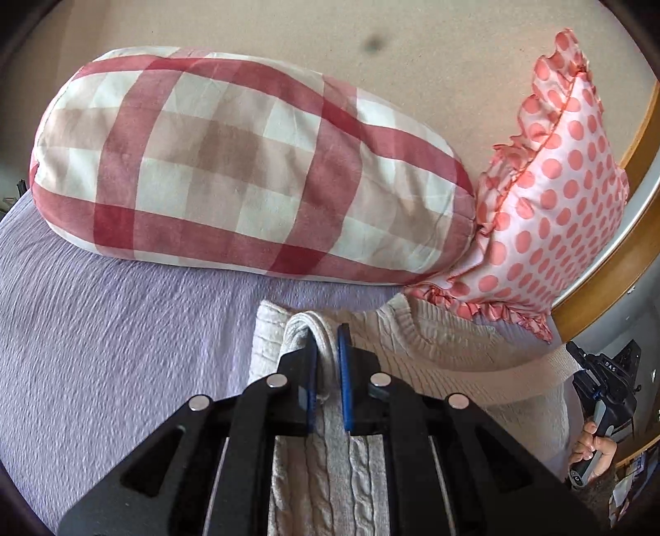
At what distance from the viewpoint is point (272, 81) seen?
0.430ft

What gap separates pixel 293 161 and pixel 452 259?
166 millimetres

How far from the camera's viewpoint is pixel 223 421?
0.217 feet

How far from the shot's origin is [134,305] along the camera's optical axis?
5.37 inches

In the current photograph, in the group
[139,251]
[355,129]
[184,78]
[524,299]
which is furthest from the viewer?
[524,299]

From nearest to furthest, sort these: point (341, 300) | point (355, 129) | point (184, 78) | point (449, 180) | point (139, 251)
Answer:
point (184, 78), point (139, 251), point (355, 129), point (449, 180), point (341, 300)

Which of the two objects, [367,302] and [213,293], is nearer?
[213,293]

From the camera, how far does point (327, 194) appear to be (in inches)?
5.98

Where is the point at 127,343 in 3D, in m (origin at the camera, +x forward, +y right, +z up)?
(0.119, -0.129, -0.047)

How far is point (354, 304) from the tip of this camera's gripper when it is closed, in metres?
0.106

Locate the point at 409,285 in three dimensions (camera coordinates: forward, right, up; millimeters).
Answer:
(260, 84, -16)

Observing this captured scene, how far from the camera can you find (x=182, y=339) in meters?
0.142

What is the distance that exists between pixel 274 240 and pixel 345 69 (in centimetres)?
20.9

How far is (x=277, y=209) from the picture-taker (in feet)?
0.474

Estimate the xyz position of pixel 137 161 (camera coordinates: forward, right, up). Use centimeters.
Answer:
(10.0, -10.5, 6.0)

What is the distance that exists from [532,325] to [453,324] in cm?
32.4

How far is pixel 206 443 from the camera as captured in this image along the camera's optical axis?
0.055m

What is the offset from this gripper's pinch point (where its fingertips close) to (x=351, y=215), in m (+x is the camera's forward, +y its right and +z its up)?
(0.032, 0.014, 0.071)

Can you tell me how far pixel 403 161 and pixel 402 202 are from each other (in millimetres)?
35

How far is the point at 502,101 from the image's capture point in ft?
0.696

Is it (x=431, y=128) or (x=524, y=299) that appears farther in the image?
(x=524, y=299)

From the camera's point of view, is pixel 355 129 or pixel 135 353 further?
pixel 355 129

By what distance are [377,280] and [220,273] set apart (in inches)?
5.13

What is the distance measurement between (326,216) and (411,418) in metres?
0.125

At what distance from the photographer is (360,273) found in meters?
0.203

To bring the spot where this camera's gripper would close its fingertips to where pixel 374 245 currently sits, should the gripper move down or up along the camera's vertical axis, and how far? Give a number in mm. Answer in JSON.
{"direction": "up", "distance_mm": 53}

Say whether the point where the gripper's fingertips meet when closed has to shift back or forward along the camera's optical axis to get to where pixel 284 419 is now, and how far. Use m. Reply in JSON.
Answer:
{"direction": "back", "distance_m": 0.063}
